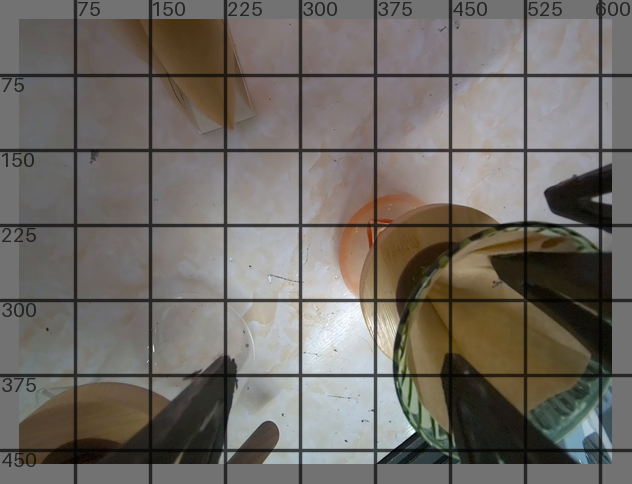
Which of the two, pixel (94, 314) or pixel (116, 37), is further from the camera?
pixel (94, 314)
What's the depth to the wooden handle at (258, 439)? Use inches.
8.9
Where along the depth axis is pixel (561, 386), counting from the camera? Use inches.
4.1
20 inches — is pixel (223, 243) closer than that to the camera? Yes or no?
yes
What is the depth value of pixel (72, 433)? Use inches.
5.4
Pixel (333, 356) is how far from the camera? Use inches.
10.4
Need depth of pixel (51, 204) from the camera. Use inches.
9.4
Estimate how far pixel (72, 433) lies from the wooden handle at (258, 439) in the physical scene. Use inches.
5.2
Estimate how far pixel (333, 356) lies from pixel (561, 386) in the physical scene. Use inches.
7.5
